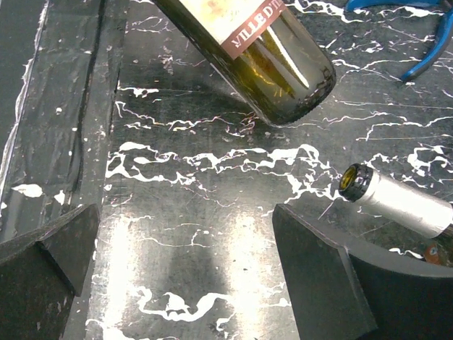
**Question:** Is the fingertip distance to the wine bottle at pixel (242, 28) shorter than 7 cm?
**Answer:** no

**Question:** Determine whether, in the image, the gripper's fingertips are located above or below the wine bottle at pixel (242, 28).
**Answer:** below

